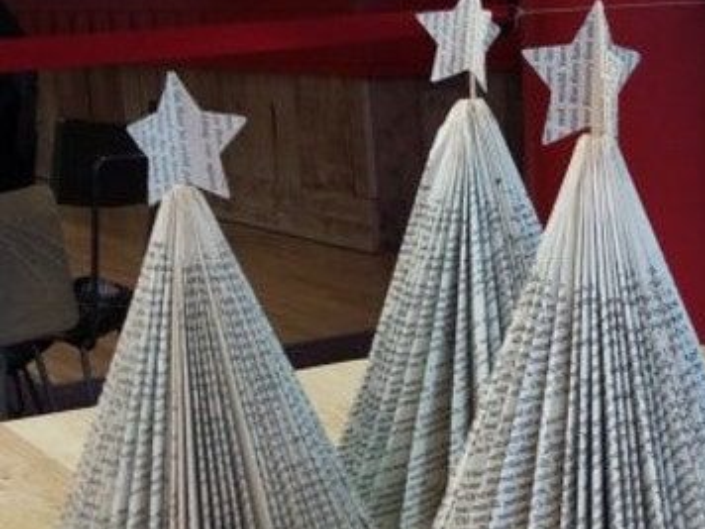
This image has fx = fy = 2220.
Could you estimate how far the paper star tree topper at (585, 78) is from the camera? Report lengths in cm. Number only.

59

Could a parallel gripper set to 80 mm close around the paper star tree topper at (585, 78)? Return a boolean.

True

